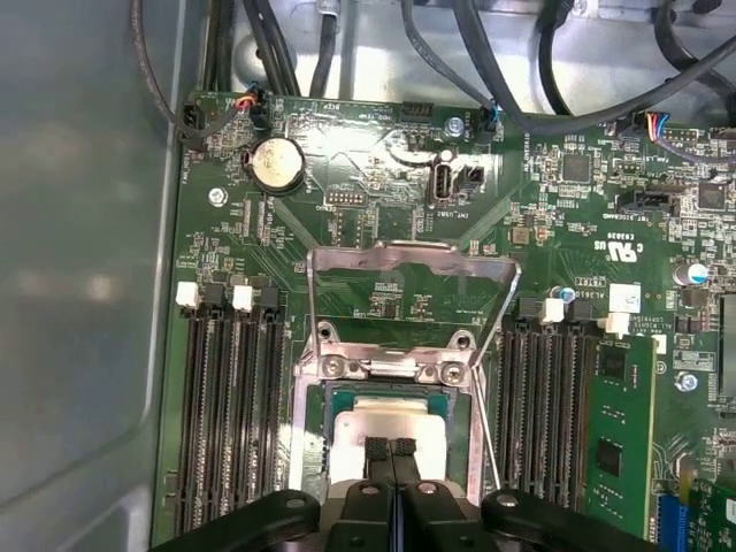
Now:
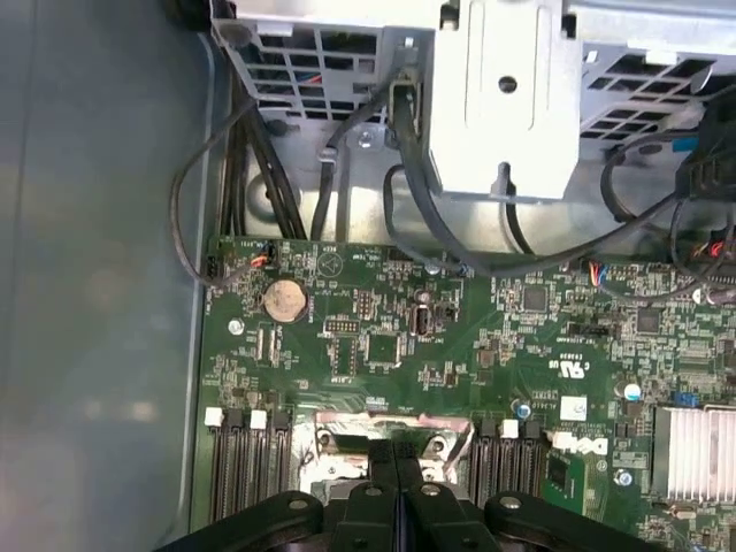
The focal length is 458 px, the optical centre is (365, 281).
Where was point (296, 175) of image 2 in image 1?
[292, 37]
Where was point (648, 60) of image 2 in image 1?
out of view
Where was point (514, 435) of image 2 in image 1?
[559, 318]
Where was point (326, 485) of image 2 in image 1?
[326, 387]
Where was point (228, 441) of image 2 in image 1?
[206, 330]
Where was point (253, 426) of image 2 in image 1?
[237, 307]
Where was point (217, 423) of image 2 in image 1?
[193, 304]
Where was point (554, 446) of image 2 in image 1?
[608, 332]
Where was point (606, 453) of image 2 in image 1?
[665, 353]
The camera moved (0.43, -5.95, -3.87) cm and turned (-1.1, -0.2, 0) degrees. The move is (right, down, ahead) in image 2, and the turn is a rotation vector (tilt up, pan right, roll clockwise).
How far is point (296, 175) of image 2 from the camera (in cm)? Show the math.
In image 1: (292, 37)
Lens distortion: small
Without the rotation = (292, 37) rotated by (1.1, 0.2, 0) degrees = (293, 26)
Disparity in y = 26 - 175 = -149 px
Pixels from centre = 26 - 281 = -255 px
Depth = (focal length * move down - pixels from centre * move ahead) / disparity = (458 * (-5.95) - (-255) * (-3.87)) / (-149) = (-2725.1 - 986.85) / (-149) = -3711.95 / (-149) = 24.9 cm
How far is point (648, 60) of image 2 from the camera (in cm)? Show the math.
In image 1: out of view, so can't triangulate
Depth ≈ 15.5 cm
